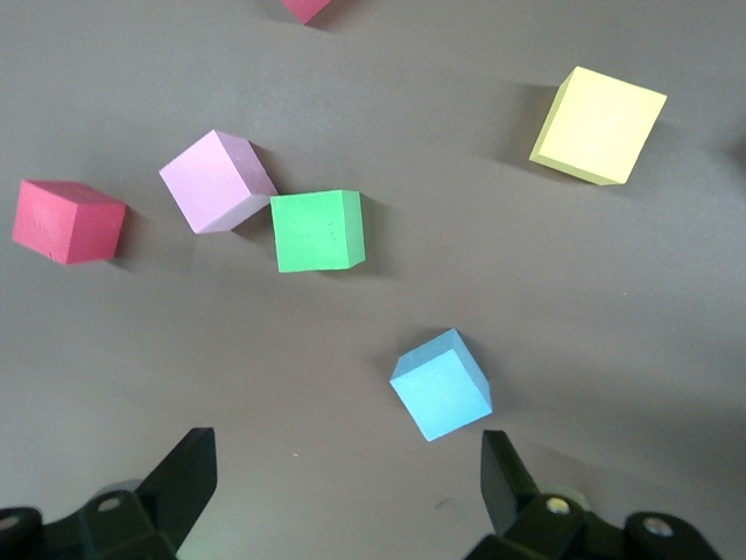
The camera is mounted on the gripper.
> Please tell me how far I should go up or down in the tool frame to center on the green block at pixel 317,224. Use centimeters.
The gripper should go 9.2 centimeters up.
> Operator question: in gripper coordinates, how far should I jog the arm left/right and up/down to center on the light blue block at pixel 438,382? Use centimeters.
Move 5.9 centimeters right and 3.2 centimeters down.
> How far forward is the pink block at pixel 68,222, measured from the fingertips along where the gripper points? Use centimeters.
24.9 centimeters forward.
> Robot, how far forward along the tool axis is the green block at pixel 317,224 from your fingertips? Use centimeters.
About 20.0 centimeters, forward only.
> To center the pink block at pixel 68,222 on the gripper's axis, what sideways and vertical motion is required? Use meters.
Move the gripper 0.269 meters left and 0.097 meters up.
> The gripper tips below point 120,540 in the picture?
No.
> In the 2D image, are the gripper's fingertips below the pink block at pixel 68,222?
Yes.
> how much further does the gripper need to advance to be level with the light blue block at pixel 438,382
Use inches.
7.6 inches from the fingertips.
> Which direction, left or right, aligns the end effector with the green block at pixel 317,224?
Going by the photo, left.
